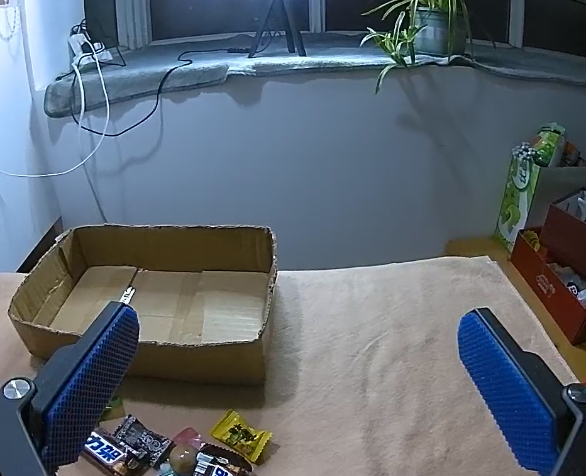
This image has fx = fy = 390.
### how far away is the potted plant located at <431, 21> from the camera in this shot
Roughly 0.636m.

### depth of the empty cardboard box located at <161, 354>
Roughly 0.291m.

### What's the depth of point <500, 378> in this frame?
Roughly 0.084m.

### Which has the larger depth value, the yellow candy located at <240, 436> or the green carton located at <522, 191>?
The green carton.

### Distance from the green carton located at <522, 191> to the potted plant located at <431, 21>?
Roughly 0.440m.

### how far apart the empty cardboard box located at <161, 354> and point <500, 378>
Roughly 0.266m.

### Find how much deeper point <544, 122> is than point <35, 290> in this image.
Roughly 0.412m.

